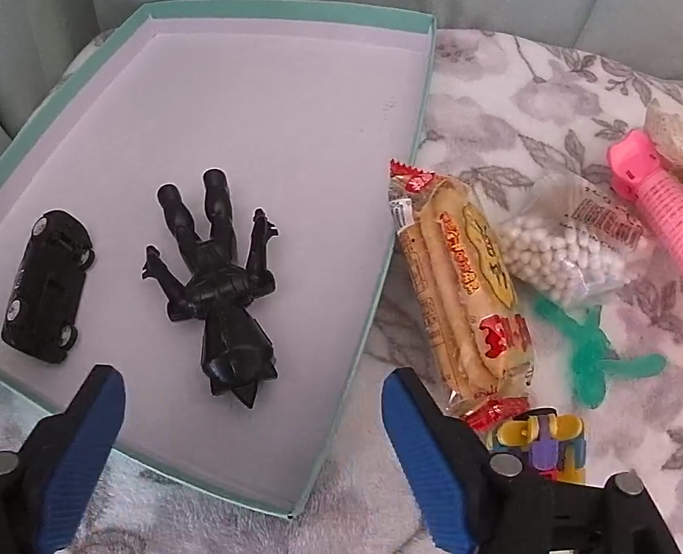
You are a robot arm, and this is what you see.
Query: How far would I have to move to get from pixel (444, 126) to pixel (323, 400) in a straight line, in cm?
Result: 16.9 centimetres.
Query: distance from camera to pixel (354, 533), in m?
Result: 0.150 metres.
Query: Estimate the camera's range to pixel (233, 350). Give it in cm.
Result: 15.7 centimetres.
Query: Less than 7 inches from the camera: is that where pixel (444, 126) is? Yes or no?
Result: No.
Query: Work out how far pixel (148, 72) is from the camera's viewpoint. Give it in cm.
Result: 29.0 centimetres.
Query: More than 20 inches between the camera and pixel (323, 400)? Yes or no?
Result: No.
